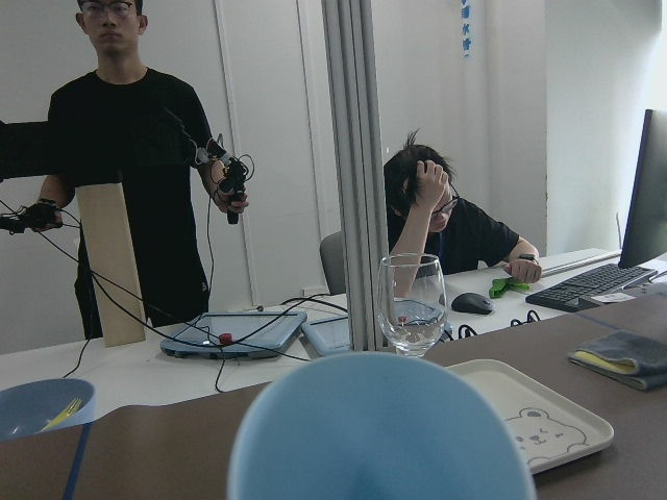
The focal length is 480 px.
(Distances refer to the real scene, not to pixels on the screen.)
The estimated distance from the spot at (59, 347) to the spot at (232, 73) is 1.7 m.
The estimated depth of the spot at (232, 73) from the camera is 2.4 m.
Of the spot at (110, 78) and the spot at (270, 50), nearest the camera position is the spot at (110, 78).
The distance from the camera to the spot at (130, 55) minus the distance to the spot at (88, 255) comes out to 0.3 m.
